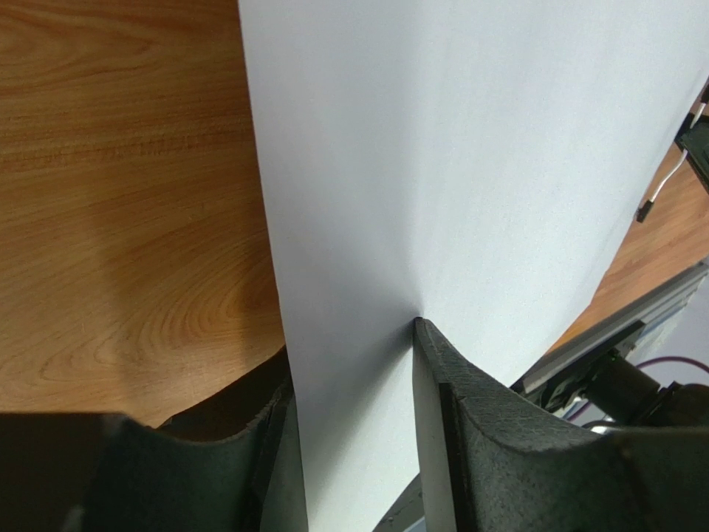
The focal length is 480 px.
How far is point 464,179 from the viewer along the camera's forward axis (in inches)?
6.51

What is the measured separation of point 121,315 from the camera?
0.14 m

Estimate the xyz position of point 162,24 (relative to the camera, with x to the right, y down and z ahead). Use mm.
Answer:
(-43, -54, 109)

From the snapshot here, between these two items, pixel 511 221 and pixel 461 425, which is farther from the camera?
pixel 511 221

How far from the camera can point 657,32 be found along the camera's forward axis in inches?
8.74

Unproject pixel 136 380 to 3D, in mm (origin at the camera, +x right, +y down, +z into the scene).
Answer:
(-72, 38, 160)

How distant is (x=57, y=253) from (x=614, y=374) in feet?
1.77

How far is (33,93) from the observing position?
10.2cm

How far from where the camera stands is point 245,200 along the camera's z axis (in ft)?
0.48

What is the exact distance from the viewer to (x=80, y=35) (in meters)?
0.10

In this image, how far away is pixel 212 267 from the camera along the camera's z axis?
0.15 m

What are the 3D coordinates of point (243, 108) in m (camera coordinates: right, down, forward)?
(-0.030, -0.042, 0.131)

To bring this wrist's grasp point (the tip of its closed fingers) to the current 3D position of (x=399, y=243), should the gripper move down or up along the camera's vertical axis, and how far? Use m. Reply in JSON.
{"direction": "up", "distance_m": 0.027}

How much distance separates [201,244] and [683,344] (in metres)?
0.84

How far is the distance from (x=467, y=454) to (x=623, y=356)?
0.62 meters

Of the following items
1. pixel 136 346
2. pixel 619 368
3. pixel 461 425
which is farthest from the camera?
pixel 619 368

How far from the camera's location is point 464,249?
0.19m

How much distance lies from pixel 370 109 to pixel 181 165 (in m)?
0.05

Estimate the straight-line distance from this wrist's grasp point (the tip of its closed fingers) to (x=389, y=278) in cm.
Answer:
1.8

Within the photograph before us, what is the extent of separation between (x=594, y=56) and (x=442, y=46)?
0.330 ft

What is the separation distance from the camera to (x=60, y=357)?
5.46 inches

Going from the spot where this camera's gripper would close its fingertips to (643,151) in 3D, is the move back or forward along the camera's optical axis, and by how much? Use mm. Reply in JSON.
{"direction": "forward", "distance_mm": 138}

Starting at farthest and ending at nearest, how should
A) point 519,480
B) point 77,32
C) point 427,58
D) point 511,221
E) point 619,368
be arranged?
1. point 619,368
2. point 511,221
3. point 427,58
4. point 77,32
5. point 519,480

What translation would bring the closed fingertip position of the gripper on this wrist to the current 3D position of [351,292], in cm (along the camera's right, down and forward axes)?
(-0.5, -1.3, -1.1)

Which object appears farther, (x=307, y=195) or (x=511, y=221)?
(x=511, y=221)

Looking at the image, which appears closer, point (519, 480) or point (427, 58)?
point (519, 480)

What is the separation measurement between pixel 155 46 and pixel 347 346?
0.297ft
